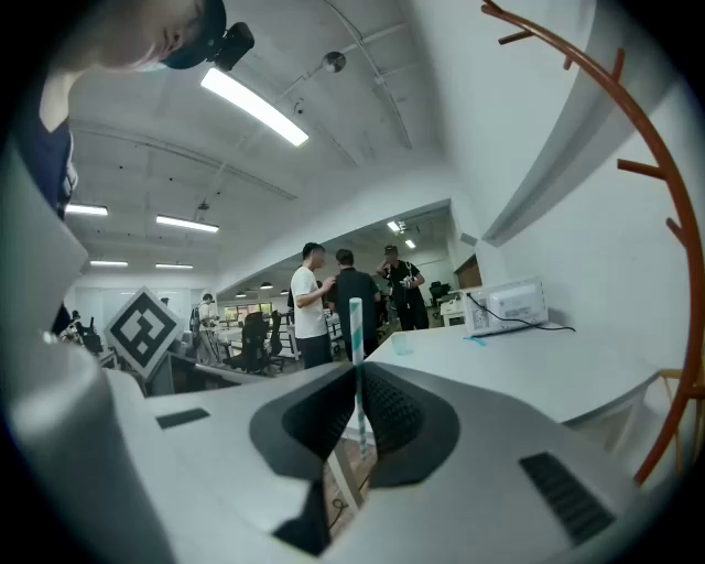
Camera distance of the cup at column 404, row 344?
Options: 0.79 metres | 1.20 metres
0.79 metres
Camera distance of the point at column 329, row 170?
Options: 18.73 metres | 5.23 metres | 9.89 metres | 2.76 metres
2.76 metres
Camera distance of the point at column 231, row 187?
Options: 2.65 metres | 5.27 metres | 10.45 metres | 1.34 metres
2.65 metres
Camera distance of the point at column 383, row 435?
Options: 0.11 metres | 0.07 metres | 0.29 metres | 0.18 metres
0.07 metres
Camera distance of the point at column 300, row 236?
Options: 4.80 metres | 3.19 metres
3.19 metres
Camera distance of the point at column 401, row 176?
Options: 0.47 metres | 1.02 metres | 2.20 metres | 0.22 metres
2.20 metres
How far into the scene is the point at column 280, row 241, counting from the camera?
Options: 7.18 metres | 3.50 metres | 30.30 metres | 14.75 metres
3.50 metres
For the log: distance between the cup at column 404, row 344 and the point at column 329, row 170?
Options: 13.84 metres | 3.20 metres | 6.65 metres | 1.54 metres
3.20 metres
